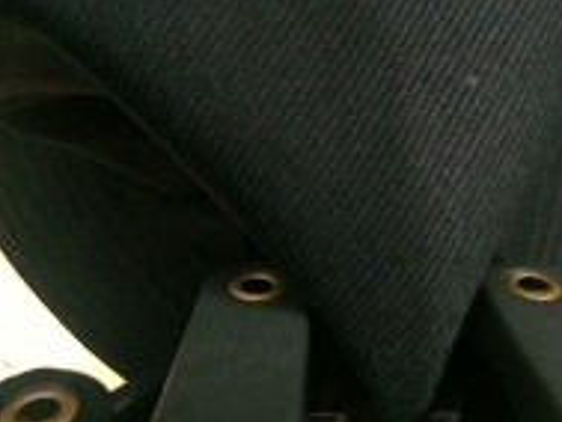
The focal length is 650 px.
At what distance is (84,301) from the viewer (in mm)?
125

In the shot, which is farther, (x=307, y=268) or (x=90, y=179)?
(x=90, y=179)

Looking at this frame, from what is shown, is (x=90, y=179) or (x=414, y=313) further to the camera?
(x=90, y=179)

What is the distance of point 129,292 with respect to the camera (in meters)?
0.124

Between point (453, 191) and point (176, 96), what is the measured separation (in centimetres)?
3.4

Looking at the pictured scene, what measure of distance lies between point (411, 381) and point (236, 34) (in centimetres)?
4.6

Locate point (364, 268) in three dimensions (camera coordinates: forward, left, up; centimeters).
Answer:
(7.6, -1.0, -0.7)

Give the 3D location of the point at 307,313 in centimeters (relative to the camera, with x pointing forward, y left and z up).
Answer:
(7.9, -0.3, -1.2)

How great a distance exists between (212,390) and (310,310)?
0.79 inches

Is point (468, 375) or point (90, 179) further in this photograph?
point (90, 179)

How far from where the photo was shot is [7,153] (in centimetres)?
12.3

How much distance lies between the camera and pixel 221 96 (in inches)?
2.90

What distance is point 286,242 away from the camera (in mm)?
77

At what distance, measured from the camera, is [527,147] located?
0.252 feet

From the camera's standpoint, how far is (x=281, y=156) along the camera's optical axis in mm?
74

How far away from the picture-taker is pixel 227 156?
0.247ft

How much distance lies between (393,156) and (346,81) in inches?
0.39

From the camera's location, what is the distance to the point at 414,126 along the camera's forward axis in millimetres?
72

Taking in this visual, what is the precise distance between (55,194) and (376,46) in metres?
0.075

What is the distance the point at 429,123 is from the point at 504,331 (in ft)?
0.082

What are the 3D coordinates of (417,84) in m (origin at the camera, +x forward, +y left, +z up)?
(0.072, -0.015, 0.014)
